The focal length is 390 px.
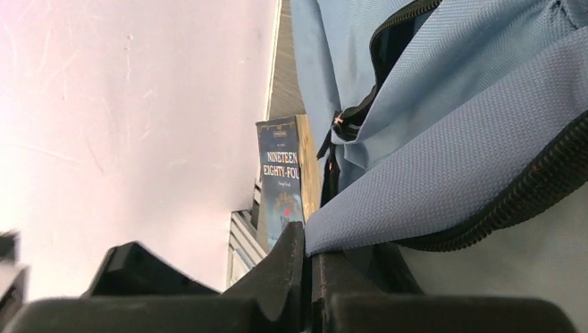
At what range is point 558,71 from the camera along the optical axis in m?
0.110

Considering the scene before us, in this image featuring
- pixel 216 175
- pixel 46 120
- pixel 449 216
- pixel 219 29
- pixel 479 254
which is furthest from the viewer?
pixel 216 175

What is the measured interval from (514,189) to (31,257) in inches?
25.46

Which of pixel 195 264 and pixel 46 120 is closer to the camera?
pixel 46 120

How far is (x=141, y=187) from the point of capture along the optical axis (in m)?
0.611

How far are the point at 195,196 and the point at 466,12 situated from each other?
22.65 inches

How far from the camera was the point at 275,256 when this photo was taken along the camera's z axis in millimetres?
102

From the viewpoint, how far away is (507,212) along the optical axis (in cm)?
10.6

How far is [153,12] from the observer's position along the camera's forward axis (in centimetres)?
50.8

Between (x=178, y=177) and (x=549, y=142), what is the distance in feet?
1.949

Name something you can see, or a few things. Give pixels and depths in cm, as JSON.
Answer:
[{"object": "blue cloth", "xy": [477, 169], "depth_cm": 10.9}]

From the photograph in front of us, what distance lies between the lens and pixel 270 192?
562mm

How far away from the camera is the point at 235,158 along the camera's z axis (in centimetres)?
68.1

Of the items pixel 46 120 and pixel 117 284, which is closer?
pixel 117 284

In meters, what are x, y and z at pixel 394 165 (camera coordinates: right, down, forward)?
(0.032, 0.000, 0.122)

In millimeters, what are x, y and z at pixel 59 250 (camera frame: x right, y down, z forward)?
(-348, 125, 585)

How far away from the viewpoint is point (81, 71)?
496mm

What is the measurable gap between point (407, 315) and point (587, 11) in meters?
0.176
